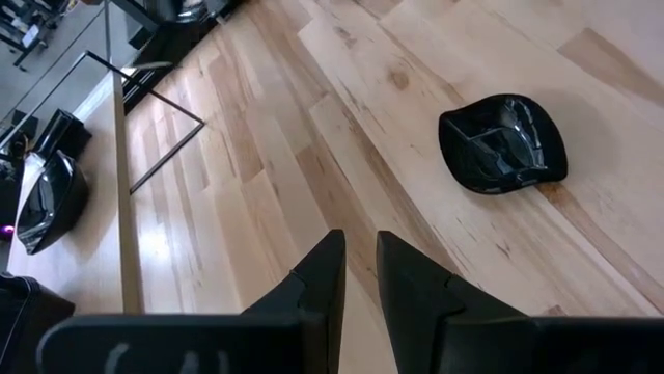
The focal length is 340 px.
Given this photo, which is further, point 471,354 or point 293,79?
point 293,79

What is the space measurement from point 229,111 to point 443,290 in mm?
515

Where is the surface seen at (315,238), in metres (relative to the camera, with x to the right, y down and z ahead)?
(-0.020, 0.052, 0.364)

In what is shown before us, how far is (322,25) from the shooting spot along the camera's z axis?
48.7cm

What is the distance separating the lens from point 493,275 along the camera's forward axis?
0.267 metres

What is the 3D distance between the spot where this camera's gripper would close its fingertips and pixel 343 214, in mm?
247

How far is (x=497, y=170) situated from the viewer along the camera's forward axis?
0.894 feet

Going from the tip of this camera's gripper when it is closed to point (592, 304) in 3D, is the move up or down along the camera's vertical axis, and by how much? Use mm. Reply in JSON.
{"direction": "down", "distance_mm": 60}

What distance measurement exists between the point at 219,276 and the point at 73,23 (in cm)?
461.0

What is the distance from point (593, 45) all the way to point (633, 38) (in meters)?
0.025

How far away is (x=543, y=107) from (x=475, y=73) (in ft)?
0.248

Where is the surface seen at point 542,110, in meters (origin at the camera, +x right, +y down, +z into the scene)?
(0.165, -0.063, 0.264)

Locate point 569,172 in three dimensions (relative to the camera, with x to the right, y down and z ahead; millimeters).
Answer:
(187, -14, 265)

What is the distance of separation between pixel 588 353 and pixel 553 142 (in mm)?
262

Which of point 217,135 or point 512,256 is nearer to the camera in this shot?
point 512,256

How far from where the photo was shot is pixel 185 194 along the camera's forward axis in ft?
1.669

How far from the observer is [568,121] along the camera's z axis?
278mm

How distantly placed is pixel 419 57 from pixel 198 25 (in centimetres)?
48.6

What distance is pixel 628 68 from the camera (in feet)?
0.883

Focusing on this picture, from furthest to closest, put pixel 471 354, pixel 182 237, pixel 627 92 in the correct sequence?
1. pixel 182 237
2. pixel 627 92
3. pixel 471 354

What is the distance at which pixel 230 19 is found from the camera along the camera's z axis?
63.2 cm

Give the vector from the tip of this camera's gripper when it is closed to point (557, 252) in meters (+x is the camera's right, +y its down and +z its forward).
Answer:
(0.158, 0.028, 0.141)

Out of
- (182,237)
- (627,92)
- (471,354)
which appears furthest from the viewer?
(182,237)

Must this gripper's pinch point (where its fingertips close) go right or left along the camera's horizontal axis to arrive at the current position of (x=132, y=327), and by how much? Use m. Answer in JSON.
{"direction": "left", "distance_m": 0.031}

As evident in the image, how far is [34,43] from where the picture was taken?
3.942m

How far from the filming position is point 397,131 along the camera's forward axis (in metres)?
0.359
